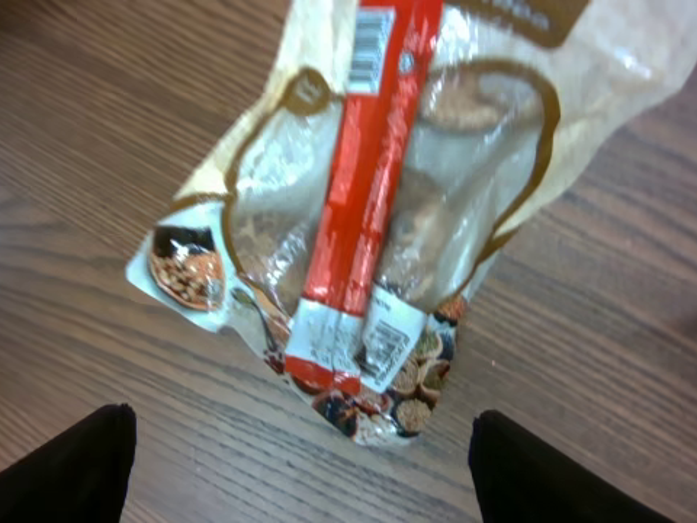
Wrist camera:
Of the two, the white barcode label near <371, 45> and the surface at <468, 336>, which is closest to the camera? the white barcode label near <371, 45>
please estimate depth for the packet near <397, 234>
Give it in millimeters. About 184mm.
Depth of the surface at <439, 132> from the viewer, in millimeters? It's 185mm away.
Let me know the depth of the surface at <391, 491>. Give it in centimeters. 22.6cm from the camera.
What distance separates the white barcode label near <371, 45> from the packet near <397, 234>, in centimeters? Close to 7.3cm.
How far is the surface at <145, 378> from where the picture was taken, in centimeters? I'd estimate 24.9cm.
